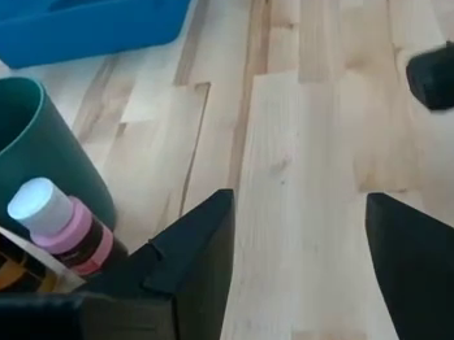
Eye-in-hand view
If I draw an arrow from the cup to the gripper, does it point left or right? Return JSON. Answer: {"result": "right"}
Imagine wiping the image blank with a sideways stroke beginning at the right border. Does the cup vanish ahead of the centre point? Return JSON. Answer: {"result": "no"}
